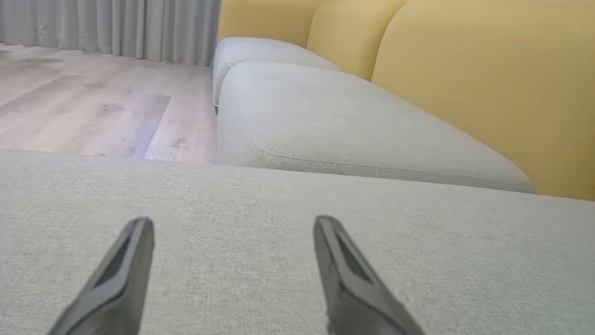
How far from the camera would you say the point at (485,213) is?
~46.6 cm.
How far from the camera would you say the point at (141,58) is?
~352.7 cm.
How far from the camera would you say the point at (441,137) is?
~89.0 cm.
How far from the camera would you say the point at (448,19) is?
~130.6 cm.
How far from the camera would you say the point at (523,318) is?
~29.8 cm.
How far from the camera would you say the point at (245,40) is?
~244.7 cm.
